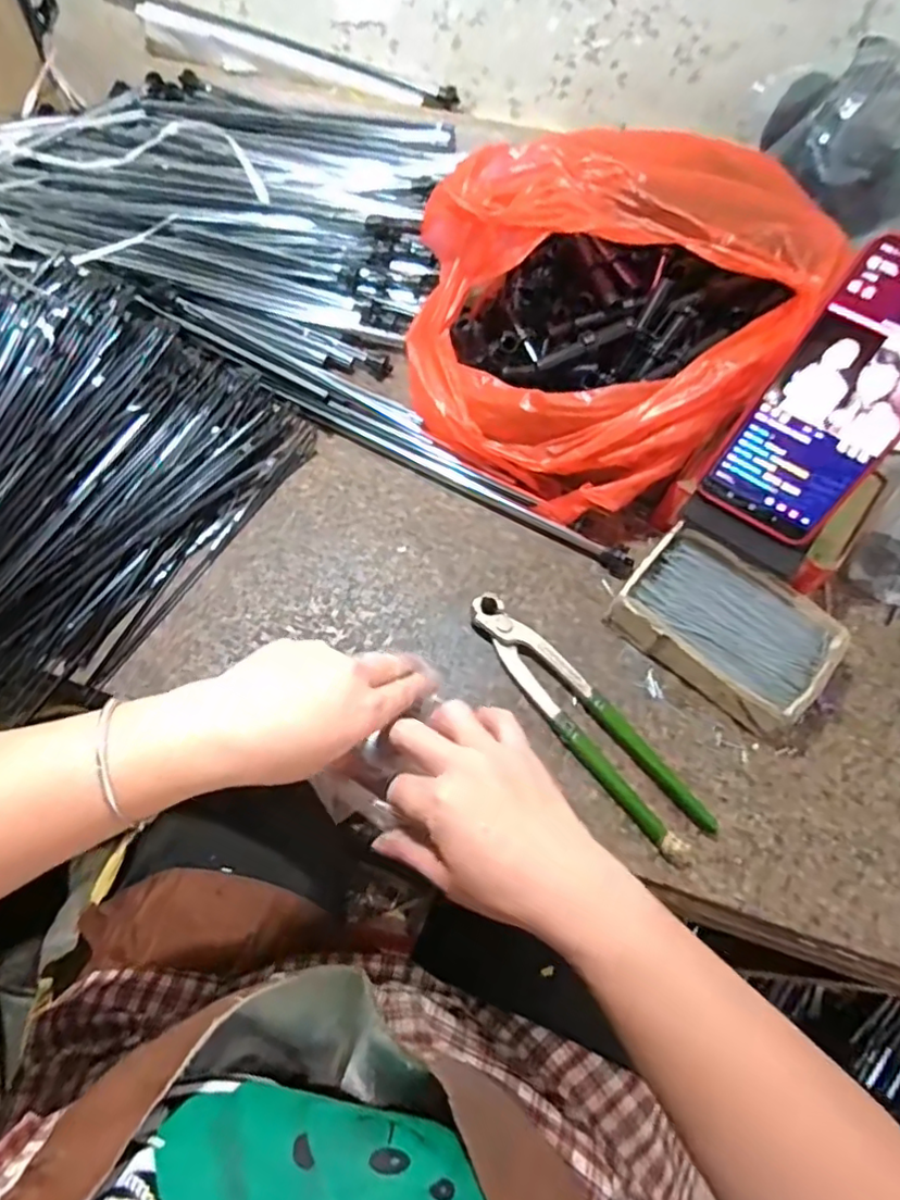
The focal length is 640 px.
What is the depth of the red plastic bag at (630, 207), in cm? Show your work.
Edges: (429, 249), (853, 249)
Actual size ≈ 31.6 cm
Size in pixels = 853 − 429 = 424 px
Depth = focal length × actual size ÷ size in pixels = 640 × 31.6 ÷ 424 = 47.7 cm
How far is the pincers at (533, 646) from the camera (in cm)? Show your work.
Edges: (471, 601), (690, 849)
Actual size ≈ 21.5 cm
Size in pixels = √((690 − 471)² + (849 − 601)²) = 331 px
Depth = focal length × actual size ÷ size in pixels = 640 × 21.5 ÷ 331 = 41.6 cm
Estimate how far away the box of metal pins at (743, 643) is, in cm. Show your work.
Edges: (639, 565), (820, 696)
Actual size ≈ 15.1 cm
Size in pixels = √((820 − 639)² + (696 − 565)²) = 223 px
Depth = focal length × actual size ÷ size in pixels = 640 × 15.1 ÷ 223 = 43.3 cm
